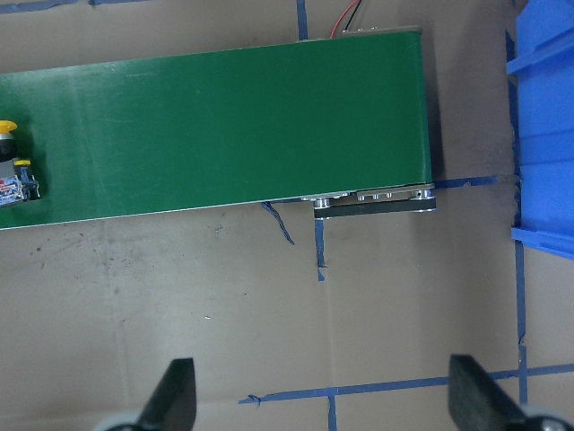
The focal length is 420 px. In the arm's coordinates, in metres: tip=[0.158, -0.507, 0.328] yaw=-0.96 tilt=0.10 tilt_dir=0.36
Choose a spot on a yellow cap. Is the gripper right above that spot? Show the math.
Yellow cap: pixel (6, 126)
Spot straight below the gripper: (293, 259)
Offset right in the image ≈ -0.277 m
Offset up in the image ≈ 0.146 m
Image right, in the arm's axes = (cos(yaw), sin(yaw)) = (cos(-0.96), sin(-0.96)) = (0.574, -0.819)
Image up, in the arm's axes = (-sin(yaw), cos(yaw)) = (0.819, 0.574)
Move = offset right × image right + offset up × image up = -0.277 × (0.574, -0.819) + 0.146 × (0.819, 0.574) = (-0.039, 0.311) m
New position = tip + move = (0.158, -0.507) + (-0.039, 0.311) = (0.119, -0.196) m
Distance to move = √((-0.039)² + 0.311²) = 0.313 m
Lined up (within 0.02 m)? 0.313 ≥ 0.02, so no
